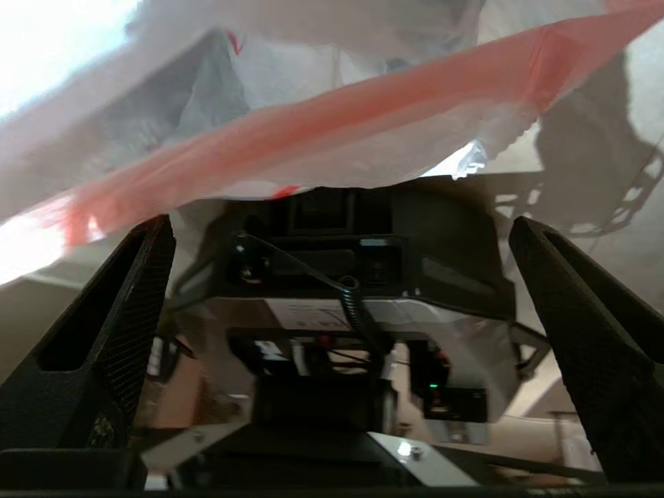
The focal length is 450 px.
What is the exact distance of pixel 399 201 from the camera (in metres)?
0.62

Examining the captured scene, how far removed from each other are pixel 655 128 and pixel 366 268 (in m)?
0.40

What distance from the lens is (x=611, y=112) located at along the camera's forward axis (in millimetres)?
550

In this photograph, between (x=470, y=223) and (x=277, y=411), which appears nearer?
(x=277, y=411)

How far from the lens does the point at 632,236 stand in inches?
29.76

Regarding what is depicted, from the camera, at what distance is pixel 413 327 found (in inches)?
20.85

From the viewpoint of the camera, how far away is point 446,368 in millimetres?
691

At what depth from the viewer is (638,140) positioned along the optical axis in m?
0.58

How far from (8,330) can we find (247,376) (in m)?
0.68

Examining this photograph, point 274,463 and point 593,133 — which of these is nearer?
point 274,463

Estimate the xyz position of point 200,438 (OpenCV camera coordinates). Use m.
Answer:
(-0.143, 0.203, 0.472)

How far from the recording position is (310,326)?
0.54 meters

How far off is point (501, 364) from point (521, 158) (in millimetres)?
291

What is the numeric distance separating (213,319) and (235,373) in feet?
0.84

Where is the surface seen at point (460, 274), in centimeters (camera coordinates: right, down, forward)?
(14.7, 3.0, 52.9)

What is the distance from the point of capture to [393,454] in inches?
17.02

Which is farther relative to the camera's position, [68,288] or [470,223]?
[68,288]

